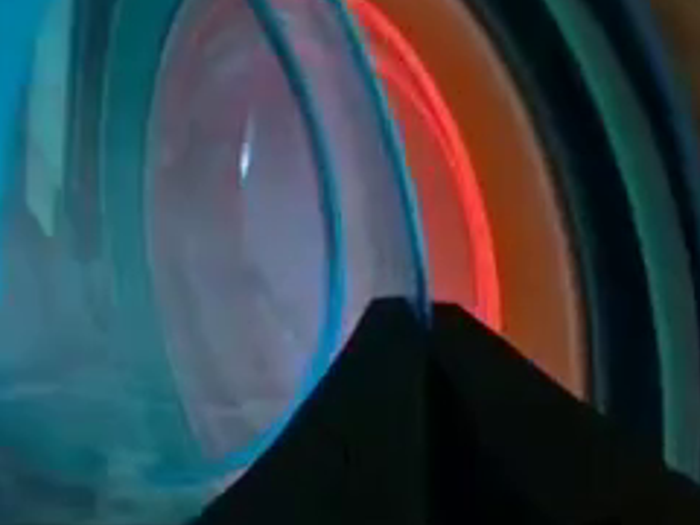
what is distance of the orange-red plate @ (494,249) to the camera
Answer:
18.7 cm
Which is nearer in depth, the point at (593,51) or the point at (395,433)?
Answer:
the point at (395,433)
Check if the point at (333,465) is closer to camera than the point at (692,39). Yes or no?
Answer:
yes
